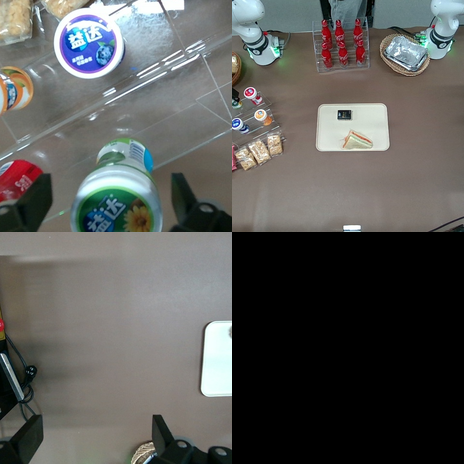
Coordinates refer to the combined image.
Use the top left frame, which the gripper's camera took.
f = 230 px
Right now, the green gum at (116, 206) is 3 centimetres from the gripper tips.
